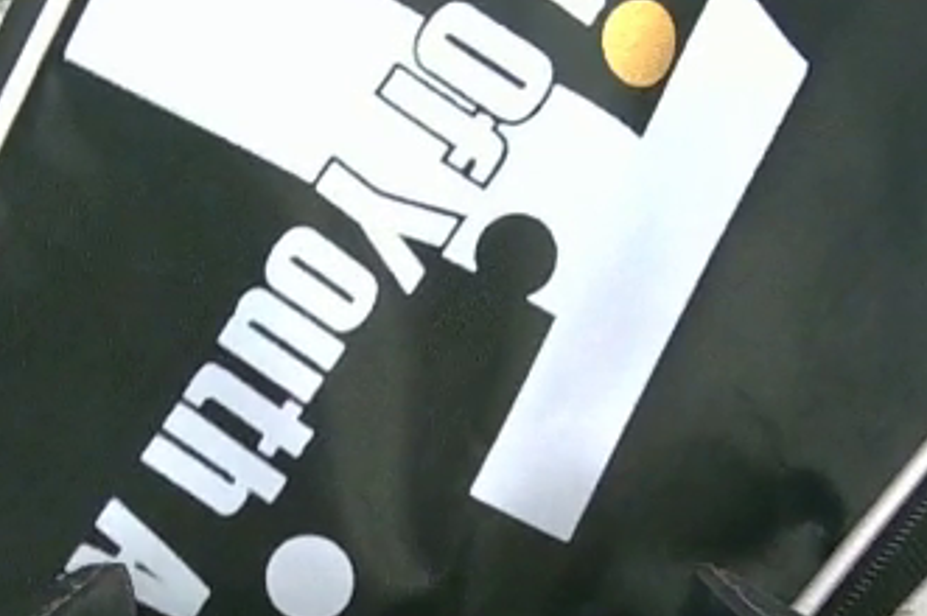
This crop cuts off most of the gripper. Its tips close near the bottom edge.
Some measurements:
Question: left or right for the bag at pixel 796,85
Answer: Right for the bag at pixel 796,85.

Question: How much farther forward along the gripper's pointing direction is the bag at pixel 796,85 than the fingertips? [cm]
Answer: Looks like 9.6 cm.

